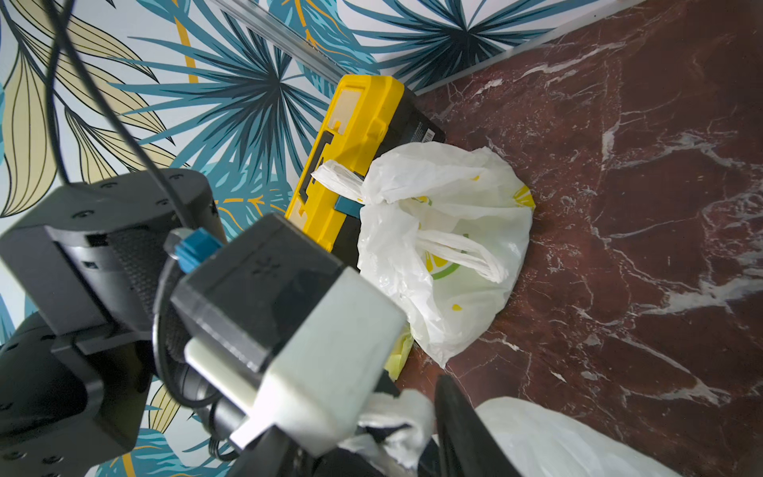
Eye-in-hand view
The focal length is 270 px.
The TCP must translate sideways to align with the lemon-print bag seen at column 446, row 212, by 3.2 inches to the right.
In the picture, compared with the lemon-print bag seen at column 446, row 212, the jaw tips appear lower.
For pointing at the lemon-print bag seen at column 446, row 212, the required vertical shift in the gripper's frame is down.
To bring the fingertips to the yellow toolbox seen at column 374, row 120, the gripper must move 0.2 inches to the left, 2.0 inches up and 15.1 inches forward.
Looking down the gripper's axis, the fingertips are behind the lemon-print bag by 8.9 inches.
